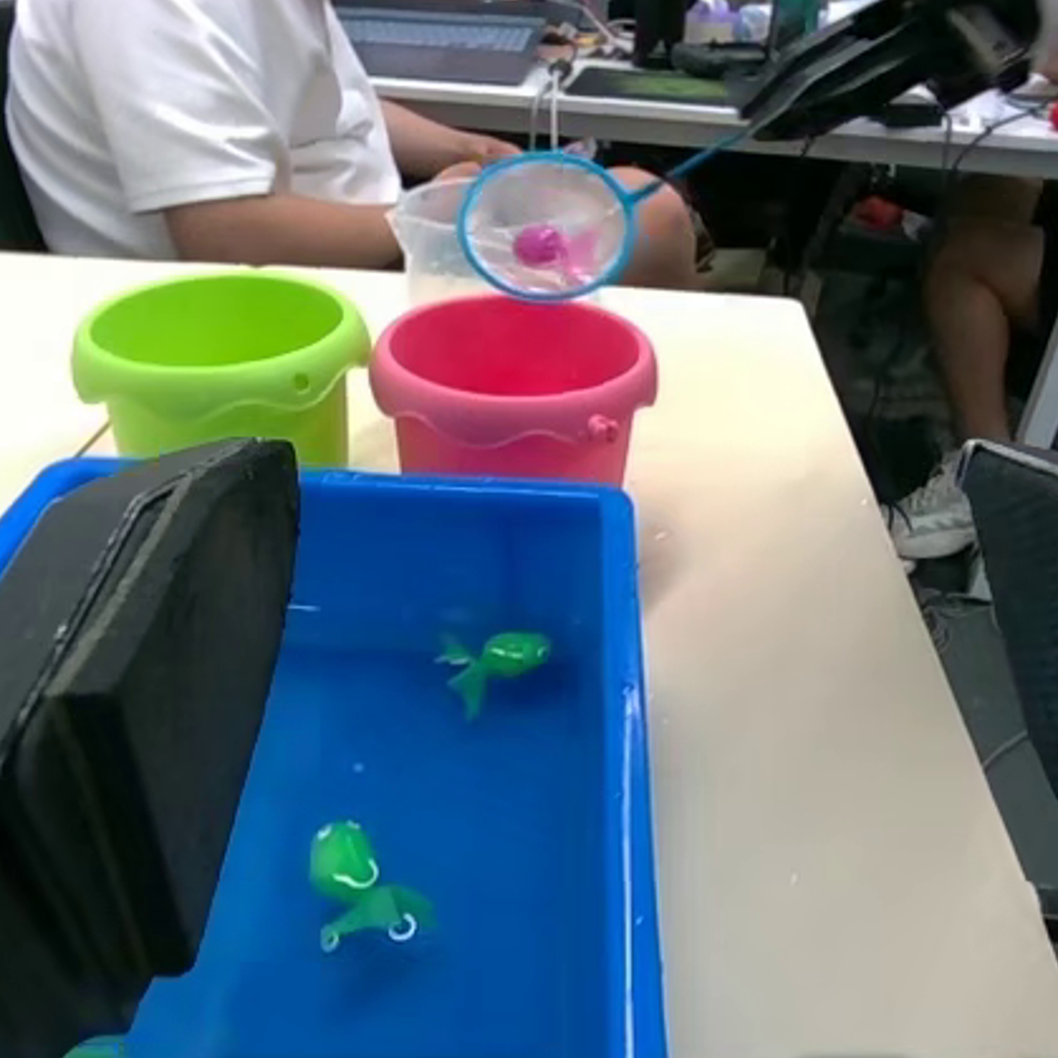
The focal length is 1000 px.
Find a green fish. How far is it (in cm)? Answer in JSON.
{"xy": [516, 655], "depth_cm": 34.0}
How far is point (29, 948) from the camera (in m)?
0.061
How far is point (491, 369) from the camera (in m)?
0.436
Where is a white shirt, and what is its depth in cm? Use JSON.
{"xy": [185, 56], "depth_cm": 83.2}
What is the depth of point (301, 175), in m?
0.971
